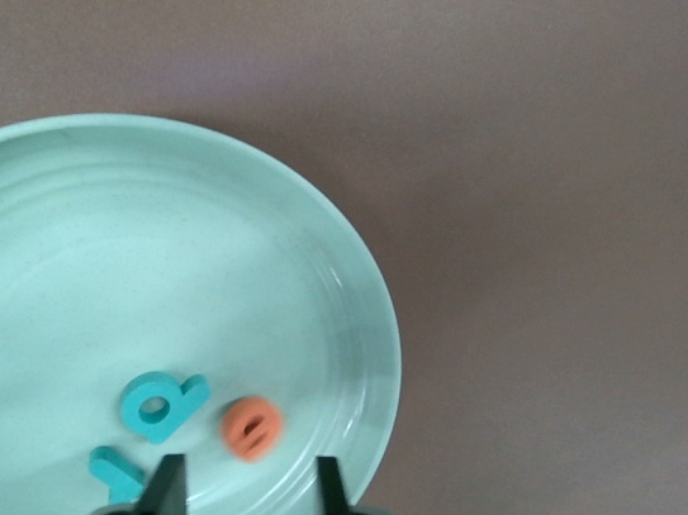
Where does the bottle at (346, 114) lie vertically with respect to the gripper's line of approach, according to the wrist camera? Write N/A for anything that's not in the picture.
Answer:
N/A
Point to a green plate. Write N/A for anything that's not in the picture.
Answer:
(31, 228)
